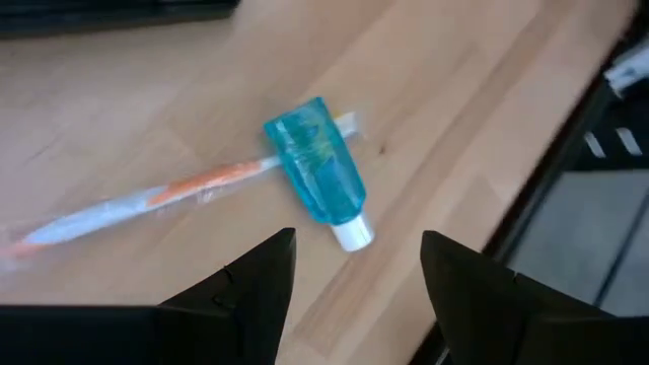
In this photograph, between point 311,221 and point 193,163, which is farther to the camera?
point 311,221

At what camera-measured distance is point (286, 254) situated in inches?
3.47

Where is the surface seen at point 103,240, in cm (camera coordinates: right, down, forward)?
(-11.3, 2.8, 16.4)

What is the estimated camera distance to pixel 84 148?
0.525 ft

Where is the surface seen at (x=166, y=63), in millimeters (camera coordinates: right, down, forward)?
(-86, -65, 174)

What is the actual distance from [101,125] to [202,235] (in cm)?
7.5

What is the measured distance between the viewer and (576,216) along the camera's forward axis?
33.1 centimetres

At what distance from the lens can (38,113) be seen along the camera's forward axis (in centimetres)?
15.3

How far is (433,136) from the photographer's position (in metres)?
0.247

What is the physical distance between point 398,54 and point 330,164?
0.347 ft

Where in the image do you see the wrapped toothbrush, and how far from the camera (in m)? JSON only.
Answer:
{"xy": [152, 198], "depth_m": 0.172}

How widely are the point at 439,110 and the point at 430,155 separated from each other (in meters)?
0.036

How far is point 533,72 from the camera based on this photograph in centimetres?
29.2

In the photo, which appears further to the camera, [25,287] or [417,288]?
[417,288]

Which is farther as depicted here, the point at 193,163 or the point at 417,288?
the point at 417,288

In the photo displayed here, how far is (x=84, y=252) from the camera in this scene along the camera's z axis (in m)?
0.161

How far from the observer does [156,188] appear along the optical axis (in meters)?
0.173

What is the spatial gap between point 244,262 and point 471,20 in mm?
272
